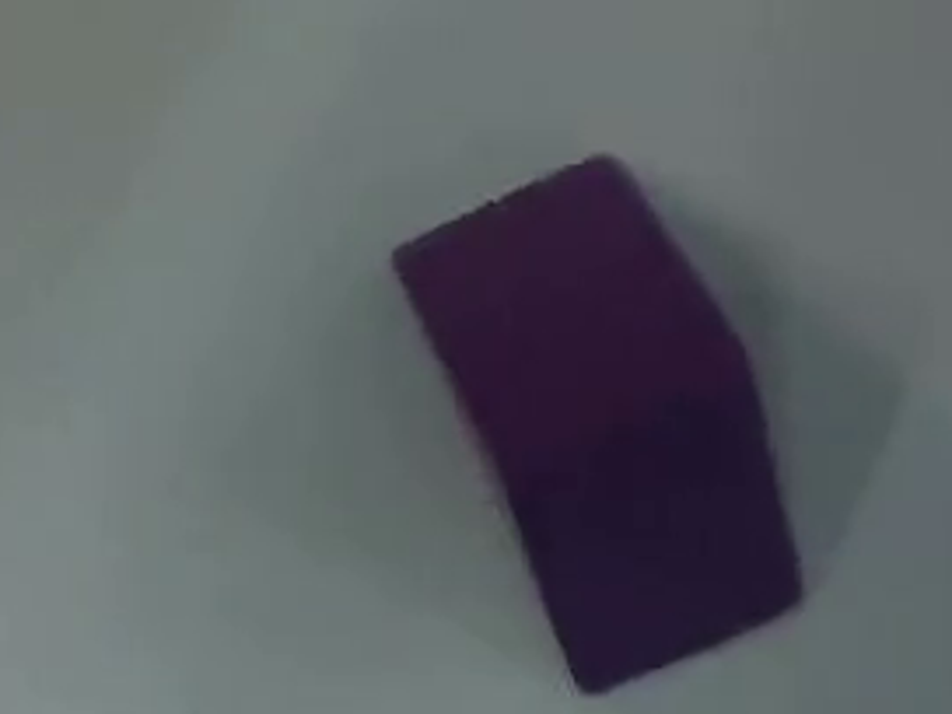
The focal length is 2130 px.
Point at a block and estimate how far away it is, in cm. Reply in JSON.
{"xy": [600, 425], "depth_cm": 22.4}
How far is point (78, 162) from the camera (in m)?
0.265
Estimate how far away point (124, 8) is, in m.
0.264
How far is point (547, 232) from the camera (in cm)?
25.0
